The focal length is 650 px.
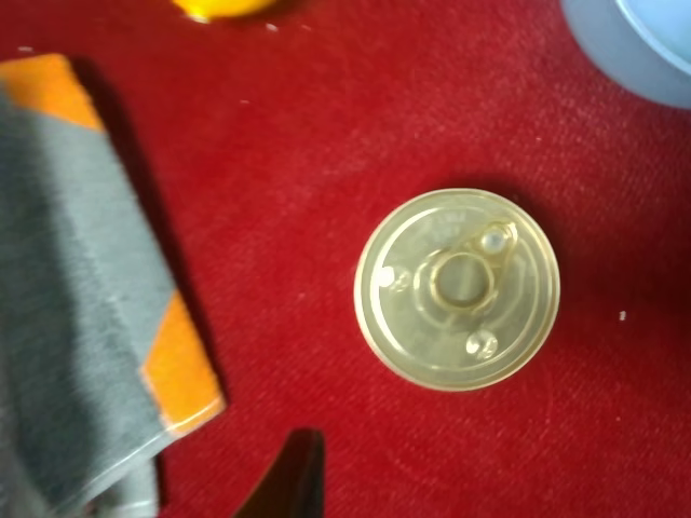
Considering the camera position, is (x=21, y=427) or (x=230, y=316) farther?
(x=230, y=316)

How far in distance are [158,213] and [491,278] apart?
0.12 metres

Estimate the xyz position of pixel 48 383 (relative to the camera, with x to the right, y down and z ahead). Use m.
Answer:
(-0.097, 0.039, 0.210)

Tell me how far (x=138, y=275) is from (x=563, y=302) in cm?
14.8

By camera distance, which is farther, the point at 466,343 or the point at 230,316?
the point at 230,316

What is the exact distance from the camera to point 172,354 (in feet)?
0.73

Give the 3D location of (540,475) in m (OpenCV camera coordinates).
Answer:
(0.069, 0.078, 0.240)

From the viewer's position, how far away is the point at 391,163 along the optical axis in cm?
24.0

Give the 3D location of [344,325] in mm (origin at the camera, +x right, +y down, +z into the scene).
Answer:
(-2, 23, 238)

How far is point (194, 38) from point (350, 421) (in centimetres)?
14.8

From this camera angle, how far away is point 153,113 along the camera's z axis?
9.25 inches

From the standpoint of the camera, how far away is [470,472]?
240 mm

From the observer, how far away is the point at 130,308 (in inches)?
8.58

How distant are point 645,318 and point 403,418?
0.307 feet

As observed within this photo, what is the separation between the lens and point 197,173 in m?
0.24

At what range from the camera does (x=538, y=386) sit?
0.782 feet

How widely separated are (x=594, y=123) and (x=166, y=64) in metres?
0.15

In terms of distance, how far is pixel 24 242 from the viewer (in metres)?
0.21

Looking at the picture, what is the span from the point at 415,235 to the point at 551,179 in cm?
6.8

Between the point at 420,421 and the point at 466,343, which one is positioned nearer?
the point at 466,343

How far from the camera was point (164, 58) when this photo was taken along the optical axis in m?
0.23
